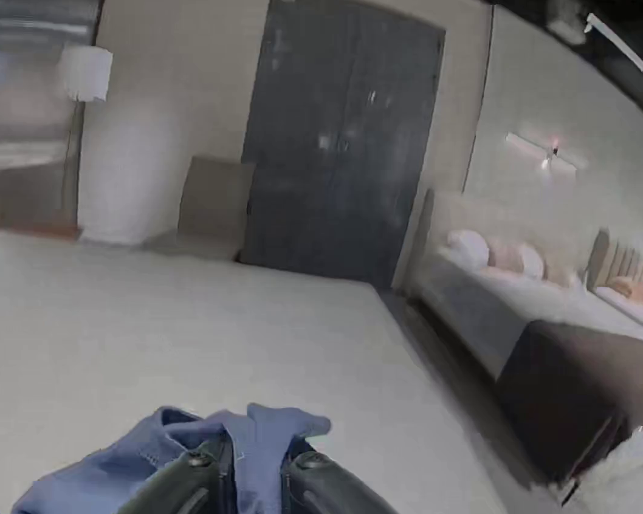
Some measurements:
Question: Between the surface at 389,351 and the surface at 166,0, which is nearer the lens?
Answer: The surface at 389,351

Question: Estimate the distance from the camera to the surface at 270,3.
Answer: 7.4 ft

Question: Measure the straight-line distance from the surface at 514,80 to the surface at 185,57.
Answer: 9.3 ft

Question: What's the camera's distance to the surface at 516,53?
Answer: 8.5 ft

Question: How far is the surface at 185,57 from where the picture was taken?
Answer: 7.4 ft

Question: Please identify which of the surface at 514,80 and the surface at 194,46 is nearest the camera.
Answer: The surface at 194,46

